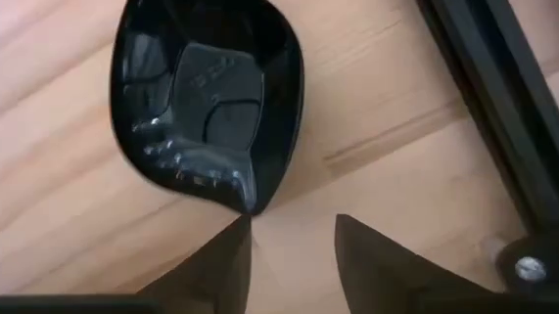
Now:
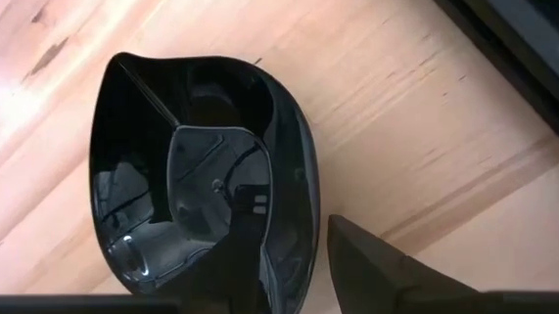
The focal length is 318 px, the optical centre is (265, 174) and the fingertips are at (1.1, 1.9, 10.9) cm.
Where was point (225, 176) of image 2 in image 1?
[224, 93]
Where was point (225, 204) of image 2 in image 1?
[221, 116]
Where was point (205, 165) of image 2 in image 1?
[208, 80]
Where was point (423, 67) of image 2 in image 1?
[387, 30]
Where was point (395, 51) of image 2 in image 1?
[370, 14]
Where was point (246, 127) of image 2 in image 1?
[252, 55]
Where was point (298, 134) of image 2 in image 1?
[297, 70]
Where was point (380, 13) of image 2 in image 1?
out of view
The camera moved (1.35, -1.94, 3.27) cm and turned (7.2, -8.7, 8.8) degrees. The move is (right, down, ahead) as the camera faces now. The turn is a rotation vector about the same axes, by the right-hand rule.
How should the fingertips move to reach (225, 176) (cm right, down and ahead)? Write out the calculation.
In image 1: (224, 93)
Lens distortion: small
Without the rotation = (224, 93) rotated by (-7.2, 8.7, -8.8) degrees = (264, 138)
Disparity in x = 264 − 225 = 39 px
Pixels from centre = 264 − 265 = -1 px
Depth = (focal length × move right − pixels from centre × move ahead) / disparity = (318 × 1.35 − (-1) × 3.27) / 39 = (429.3 − (-3.27)) / 39 = 432.57 / 39 = 11.1 cm
Right of the camera = (x − centre x) × depth / focal length = (225 − 265) × 11.1 / 318 = -1.4 cm
Down from the camera = (y − centre y) × depth / focal length = (176 − 174) × 11.1 / 318 = 0.1 cm
From the fingertips = (right, down, depth) − fingertips = (-1.4, 0.1, 11.1) − (1.1, 1.9, 10.9) = (-2.5, -1.8, 0.2) cm
Between the fingers? maybe
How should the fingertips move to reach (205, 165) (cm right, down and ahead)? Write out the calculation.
In image 1: (208, 80)
Lens distortion: small
Without the rotation = (208, 80) rotated by (-7.2, 8.7, -8.8) degrees = (248, 129)
Disparity in x = 248 − 205 = 43 px
Pixels from centre = 248 − 265 = -17 px
Depth = (focal length × move right − pixels from centre × move ahead) / disparity = (318 × 1.35 − (-17) × 3.27) / 43 = (429.3 − (-55.59)) / 43 = 484.89 / 43 = 11.3 cm
Right of the camera = (x − centre x) × depth / focal length = (205 − 265) × 11.3 / 318 = -2.1 cm
Down from the camera = (y − centre y) × depth / focal length = (165 − 174) × 11.3 / 318 = -0.3 cm
From the fingertips = (right, down, depth) − fingertips = (-2.1, -0.3, 11.3) − (1.1, 1.9, 10.9) = (-3.2, -2.2, 0.4) cm
Between the fingers? no
